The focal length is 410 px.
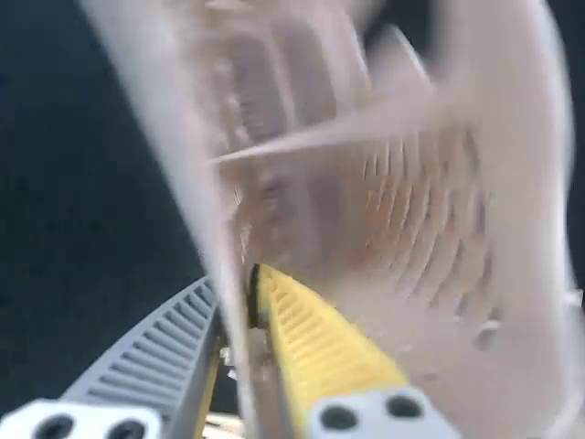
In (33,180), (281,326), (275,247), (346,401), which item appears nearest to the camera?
(346,401)

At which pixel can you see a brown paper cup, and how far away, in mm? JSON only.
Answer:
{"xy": [392, 182], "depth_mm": 219}

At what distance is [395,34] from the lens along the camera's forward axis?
25.3 cm

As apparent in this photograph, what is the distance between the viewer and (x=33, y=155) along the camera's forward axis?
0.741 feet

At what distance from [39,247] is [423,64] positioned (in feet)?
0.750

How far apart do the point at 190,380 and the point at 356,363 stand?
0.030 m

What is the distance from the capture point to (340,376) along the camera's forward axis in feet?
0.239

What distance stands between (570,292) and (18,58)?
1.054 feet

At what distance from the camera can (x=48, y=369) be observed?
0.238 m

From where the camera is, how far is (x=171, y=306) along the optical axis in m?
0.093

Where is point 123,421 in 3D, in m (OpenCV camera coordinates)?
(-0.023, 0.031, 0.062)

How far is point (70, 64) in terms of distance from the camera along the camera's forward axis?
22.4 cm

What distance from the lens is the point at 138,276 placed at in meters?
0.238

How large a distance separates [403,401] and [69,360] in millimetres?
228

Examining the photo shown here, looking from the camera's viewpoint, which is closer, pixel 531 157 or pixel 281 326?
pixel 281 326

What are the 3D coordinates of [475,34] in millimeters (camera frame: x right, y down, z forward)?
(98, -91, 212)

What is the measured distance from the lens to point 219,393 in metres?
0.247

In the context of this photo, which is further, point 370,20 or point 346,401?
point 370,20
